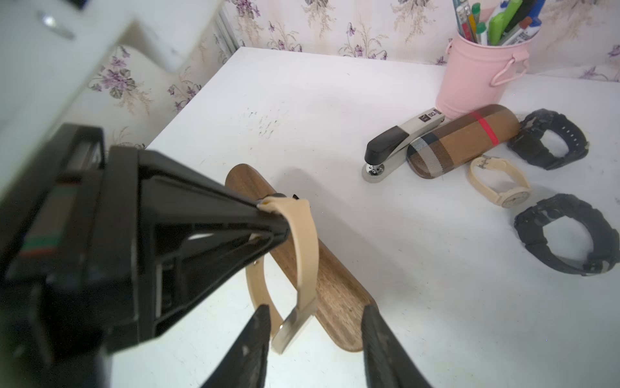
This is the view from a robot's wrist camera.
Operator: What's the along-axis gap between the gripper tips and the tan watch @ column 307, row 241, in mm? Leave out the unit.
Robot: 23
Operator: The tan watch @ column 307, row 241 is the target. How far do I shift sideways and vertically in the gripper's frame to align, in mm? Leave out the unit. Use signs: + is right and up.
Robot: (-3, 20)
